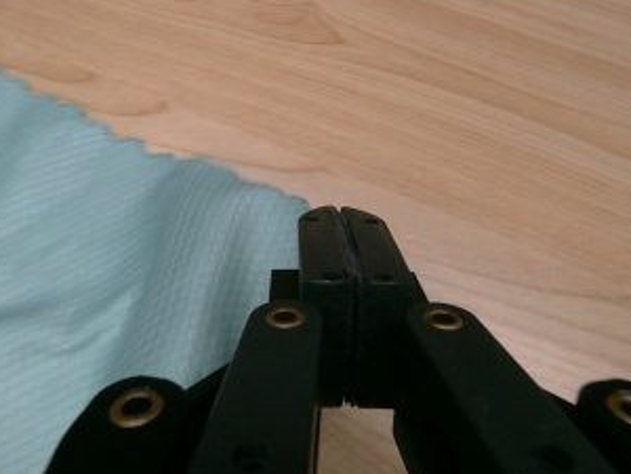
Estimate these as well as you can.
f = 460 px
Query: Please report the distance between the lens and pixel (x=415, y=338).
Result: roughly 71 mm
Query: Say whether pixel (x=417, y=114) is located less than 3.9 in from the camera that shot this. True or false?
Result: false
